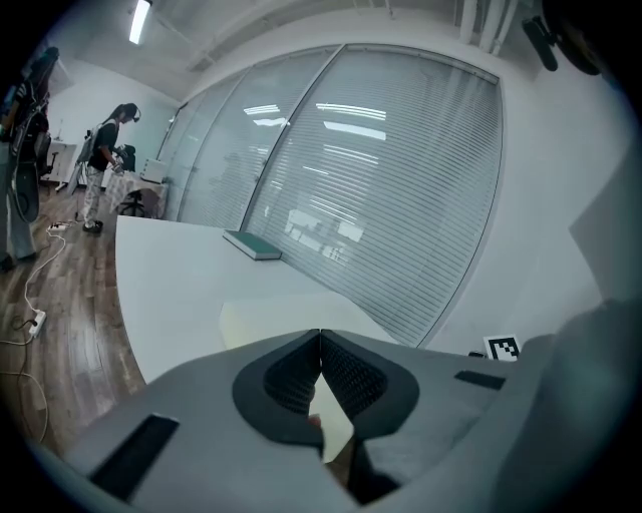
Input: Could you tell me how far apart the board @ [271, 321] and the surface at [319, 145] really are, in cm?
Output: 76.6
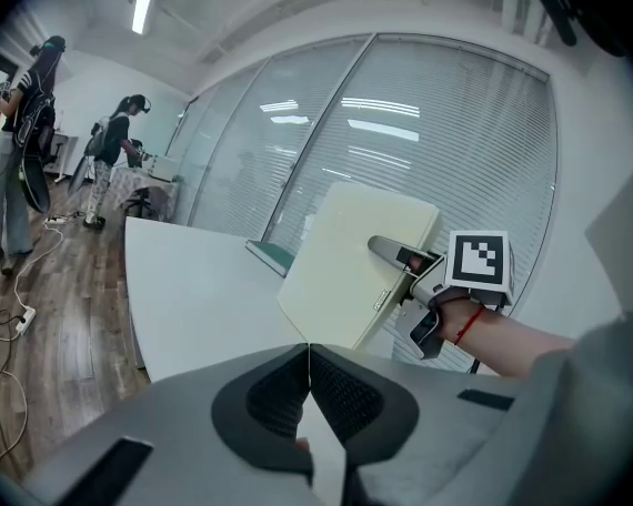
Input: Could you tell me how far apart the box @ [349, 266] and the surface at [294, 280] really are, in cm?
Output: 14.2
